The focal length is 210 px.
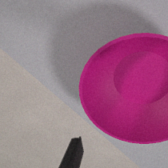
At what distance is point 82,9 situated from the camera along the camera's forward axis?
193mm

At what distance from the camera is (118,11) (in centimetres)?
18.6

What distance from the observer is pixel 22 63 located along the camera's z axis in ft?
0.784

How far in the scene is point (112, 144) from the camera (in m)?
0.273

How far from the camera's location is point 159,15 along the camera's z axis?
0.582ft

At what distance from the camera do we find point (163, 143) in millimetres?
251

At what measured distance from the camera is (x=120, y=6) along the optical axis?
0.601ft

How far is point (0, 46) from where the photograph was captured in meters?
0.234

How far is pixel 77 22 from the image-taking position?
0.658ft
